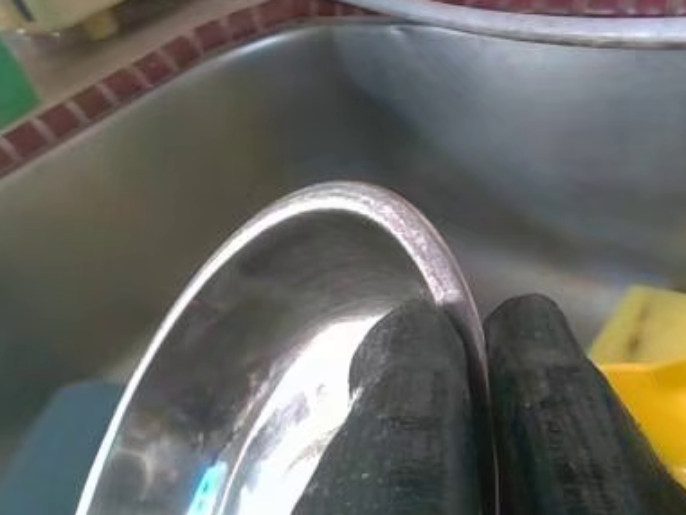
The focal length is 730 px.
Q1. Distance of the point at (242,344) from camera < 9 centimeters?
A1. no

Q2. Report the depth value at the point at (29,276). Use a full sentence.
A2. In camera coordinates, the point at (29,276) has a depth of 39.3 centimeters.

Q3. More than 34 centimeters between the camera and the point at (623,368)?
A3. no

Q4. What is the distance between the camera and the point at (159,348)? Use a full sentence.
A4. The camera is separated from the point at (159,348) by 19.6 centimeters.

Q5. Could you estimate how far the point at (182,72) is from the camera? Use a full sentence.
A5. The estimated depth of the point at (182,72) from the camera is 41.7 centimeters.

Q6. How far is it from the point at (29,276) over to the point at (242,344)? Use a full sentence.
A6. Measured point to point, the point at (29,276) and the point at (242,344) are 24.1 centimeters apart.

